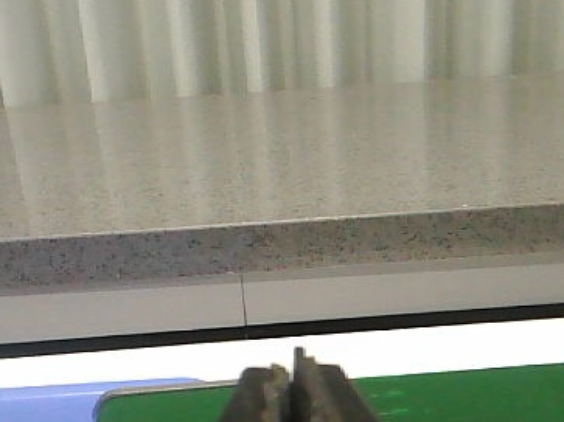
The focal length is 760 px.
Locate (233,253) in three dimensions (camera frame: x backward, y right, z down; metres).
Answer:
(-0.571, -0.036, 0.032)

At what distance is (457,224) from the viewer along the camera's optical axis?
563 mm

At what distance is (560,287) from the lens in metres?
0.591

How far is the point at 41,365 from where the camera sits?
57.7cm

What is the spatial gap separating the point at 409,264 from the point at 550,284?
0.372ft

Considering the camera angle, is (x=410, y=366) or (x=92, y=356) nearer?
(x=410, y=366)

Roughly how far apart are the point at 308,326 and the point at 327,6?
0.579 m

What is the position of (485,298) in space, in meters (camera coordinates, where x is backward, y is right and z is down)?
(-0.593, 0.159, 0.069)

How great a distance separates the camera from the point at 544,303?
1.951 feet

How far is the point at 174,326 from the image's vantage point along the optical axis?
59.9cm

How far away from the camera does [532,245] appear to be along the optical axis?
1.875 ft

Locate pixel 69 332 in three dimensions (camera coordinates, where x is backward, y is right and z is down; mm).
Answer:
(-598, -167, 96)

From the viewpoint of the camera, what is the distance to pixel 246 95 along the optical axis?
1092 mm

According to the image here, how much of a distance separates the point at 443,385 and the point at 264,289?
0.750 ft

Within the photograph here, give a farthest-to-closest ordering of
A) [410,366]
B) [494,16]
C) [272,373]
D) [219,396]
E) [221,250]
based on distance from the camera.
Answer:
[494,16], [221,250], [410,366], [219,396], [272,373]

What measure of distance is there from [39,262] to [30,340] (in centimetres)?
7.2

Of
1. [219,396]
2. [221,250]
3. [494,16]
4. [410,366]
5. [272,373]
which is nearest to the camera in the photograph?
[272,373]

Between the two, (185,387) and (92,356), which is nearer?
(185,387)

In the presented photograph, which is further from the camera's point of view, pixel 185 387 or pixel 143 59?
pixel 143 59

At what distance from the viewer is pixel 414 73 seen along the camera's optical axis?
1061mm

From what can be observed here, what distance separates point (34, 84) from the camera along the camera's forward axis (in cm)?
110.7

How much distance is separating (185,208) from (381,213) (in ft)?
0.512

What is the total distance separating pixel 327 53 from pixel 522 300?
568 millimetres
